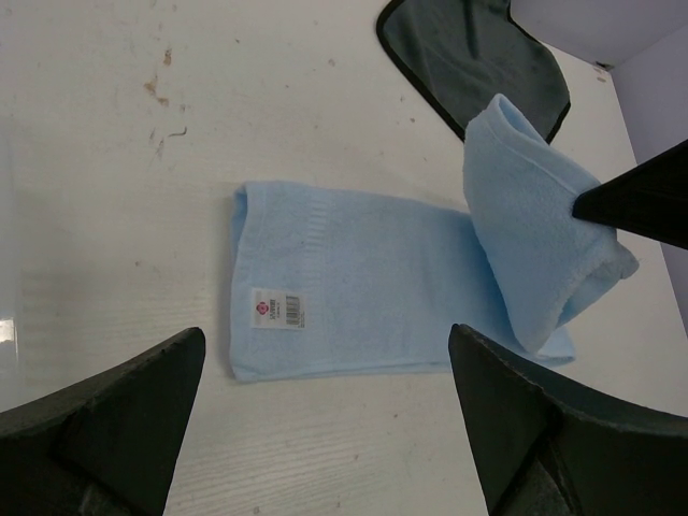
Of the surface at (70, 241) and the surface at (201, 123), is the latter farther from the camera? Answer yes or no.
Yes
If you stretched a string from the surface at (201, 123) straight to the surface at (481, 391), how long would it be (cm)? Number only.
31.0
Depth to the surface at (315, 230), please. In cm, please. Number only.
36.7
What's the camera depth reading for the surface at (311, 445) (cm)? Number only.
32.0
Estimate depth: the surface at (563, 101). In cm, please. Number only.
61.0
